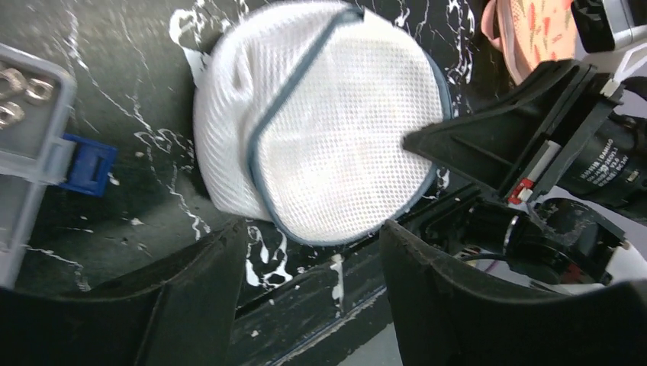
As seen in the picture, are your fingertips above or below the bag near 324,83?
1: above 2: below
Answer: 2
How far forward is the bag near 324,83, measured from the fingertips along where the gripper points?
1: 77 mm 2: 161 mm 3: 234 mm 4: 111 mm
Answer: 4
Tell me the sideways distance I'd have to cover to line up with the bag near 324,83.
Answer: Right by 7 mm.
